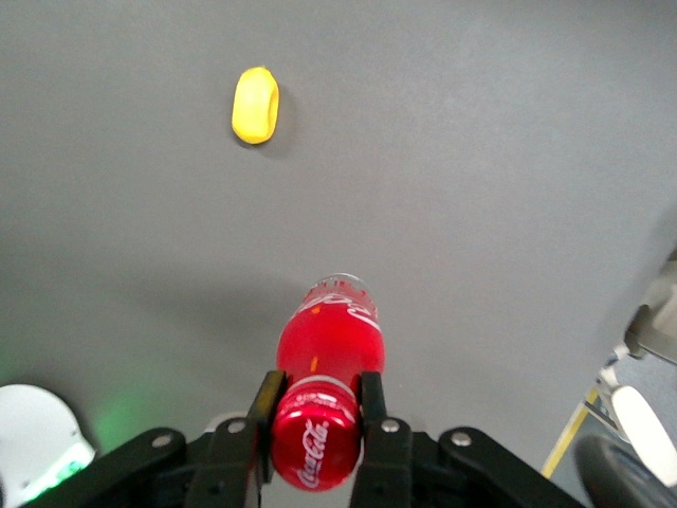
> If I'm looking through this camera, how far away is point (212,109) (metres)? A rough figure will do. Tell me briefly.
It's 0.48 meters away.
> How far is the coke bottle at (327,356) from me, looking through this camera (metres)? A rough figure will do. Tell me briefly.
Around 0.15 meters.
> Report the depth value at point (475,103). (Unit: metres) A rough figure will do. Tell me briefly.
It's about 0.48 meters away.
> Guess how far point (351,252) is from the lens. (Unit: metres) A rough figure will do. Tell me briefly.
Depth: 0.51 meters.
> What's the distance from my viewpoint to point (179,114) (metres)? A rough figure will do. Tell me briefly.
I'd estimate 0.48 meters.
